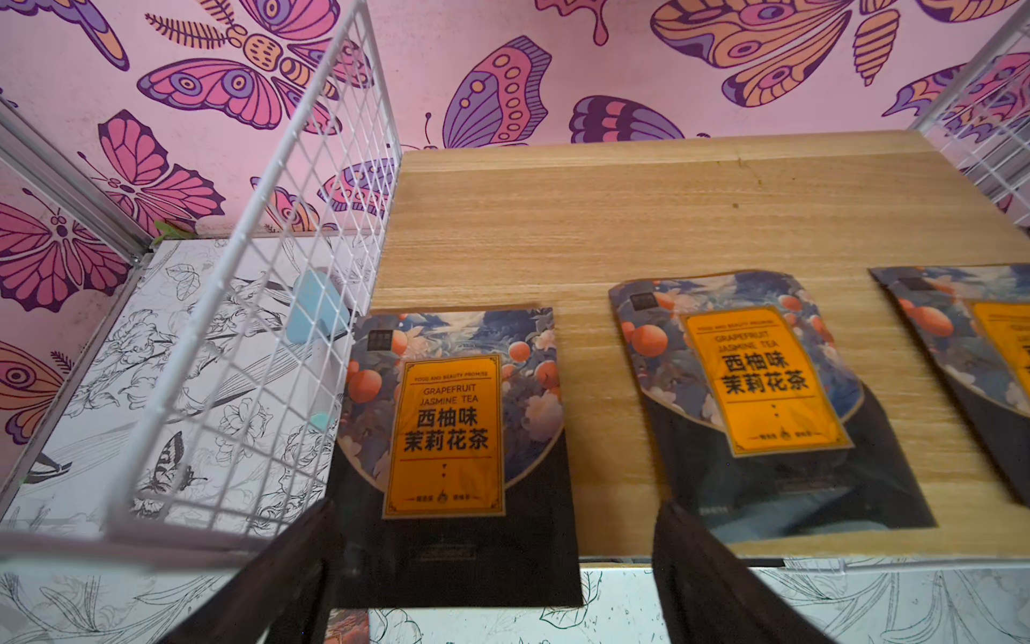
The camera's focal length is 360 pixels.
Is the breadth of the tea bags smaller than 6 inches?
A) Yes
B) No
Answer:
A)
